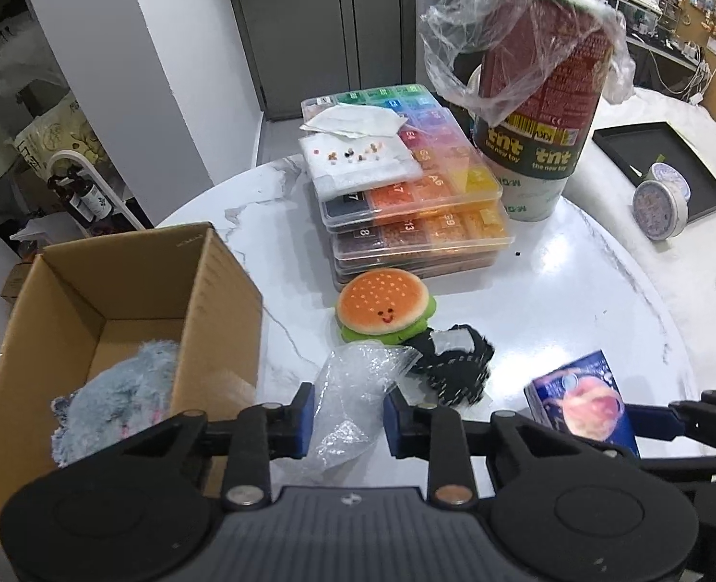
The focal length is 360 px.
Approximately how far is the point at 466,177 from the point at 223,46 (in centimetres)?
127.3

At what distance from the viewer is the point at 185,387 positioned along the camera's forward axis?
13.4cm

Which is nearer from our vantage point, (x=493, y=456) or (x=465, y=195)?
(x=493, y=456)

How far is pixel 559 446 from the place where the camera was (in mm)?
74

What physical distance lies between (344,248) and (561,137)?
0.183 meters

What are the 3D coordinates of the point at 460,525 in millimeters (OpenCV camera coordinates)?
(18, 40, 49)

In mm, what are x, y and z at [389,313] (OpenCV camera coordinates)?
(19, 14, 216)

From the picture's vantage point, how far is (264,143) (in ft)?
5.111

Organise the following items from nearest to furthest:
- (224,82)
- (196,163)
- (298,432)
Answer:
(298,432) < (196,163) < (224,82)

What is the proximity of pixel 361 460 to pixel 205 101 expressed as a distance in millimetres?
1024

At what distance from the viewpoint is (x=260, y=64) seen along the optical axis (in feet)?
4.674

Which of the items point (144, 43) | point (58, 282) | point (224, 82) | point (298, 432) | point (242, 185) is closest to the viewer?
point (298, 432)

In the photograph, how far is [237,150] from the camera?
3.805 ft

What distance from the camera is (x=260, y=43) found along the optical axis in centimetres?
132.6

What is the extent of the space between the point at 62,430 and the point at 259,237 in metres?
0.232

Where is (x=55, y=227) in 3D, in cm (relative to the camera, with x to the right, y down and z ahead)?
(-109.0, -24.6, 93.2)

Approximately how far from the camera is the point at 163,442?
79 mm

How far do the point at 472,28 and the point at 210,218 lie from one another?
28.4cm

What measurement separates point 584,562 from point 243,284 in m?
0.203

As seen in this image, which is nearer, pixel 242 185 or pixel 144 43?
pixel 242 185

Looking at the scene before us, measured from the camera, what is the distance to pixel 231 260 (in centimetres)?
18.9

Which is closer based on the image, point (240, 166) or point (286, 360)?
point (286, 360)

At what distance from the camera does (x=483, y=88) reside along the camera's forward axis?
205 millimetres
